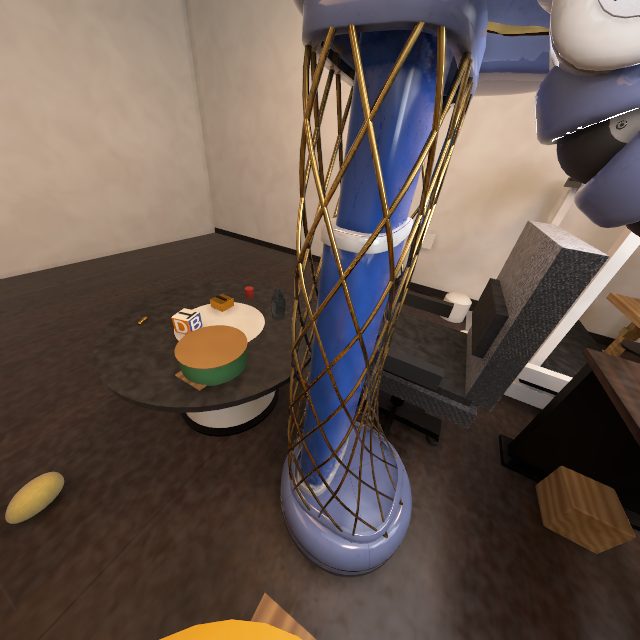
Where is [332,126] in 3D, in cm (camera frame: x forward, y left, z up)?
(282.9, -14.5, 224.7)

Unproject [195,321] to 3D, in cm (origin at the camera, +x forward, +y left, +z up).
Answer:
(116.8, 59.7, -0.7)

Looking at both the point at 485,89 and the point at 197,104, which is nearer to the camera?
the point at 485,89

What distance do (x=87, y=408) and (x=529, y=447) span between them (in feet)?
8.06

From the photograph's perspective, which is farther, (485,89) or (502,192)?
(502,192)

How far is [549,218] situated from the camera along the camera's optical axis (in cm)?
231.2

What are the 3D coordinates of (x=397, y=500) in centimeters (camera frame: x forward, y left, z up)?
(95.6, -30.4, -70.9)

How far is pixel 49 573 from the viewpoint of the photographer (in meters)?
0.86

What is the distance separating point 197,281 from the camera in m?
2.81

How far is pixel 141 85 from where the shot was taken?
9.473 ft

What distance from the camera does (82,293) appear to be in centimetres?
237.1

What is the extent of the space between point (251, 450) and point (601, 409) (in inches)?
64.27

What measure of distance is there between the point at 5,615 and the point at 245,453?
0.83 metres

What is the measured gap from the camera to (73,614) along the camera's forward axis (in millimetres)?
796

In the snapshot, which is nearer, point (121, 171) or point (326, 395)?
point (326, 395)

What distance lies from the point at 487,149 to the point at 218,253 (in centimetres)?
341.5

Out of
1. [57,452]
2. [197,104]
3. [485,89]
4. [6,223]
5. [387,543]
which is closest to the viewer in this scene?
[485,89]

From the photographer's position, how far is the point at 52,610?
799 mm

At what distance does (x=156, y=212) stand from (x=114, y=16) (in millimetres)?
1884

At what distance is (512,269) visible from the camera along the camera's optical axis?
1021mm

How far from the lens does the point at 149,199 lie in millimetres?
3362

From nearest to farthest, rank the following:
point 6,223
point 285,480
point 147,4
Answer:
1. point 285,480
2. point 6,223
3. point 147,4

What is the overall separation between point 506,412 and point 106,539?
88.08 inches
